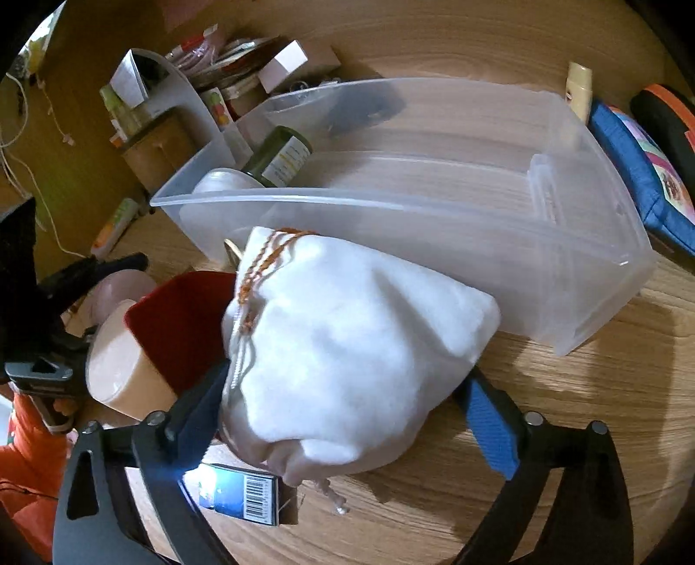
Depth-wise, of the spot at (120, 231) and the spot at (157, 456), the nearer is the spot at (157, 456).
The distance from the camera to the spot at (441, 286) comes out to three inches.
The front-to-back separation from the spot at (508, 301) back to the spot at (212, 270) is four inches.
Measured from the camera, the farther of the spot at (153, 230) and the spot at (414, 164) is the spot at (153, 230).
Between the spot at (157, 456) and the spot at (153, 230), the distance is thirteen inches.
